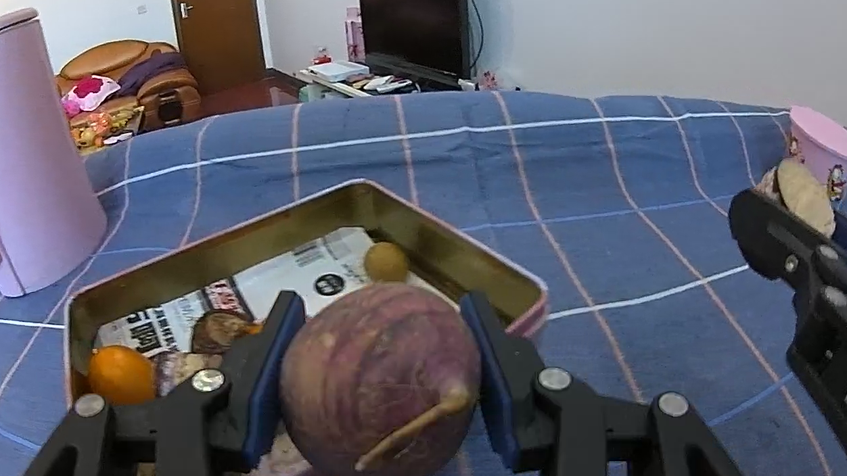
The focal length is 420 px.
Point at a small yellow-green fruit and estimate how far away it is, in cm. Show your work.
Location: (387, 262)
Endpoints: (364, 262), (408, 262)
Span in pixels = 408 - 364 = 44 px
True span ≈ 2.6 cm
Depth = focal length · true span / span in pixels = 420 · 2.6 / 44 = 24.8 cm
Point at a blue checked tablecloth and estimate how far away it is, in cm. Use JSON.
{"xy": [596, 194], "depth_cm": 30.4}
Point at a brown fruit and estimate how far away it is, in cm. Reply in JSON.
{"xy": [221, 332], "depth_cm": 18.3}
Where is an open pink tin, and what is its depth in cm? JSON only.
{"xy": [461, 241], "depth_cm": 20.5}
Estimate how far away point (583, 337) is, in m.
0.191
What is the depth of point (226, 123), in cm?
35.4
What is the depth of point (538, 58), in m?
1.355
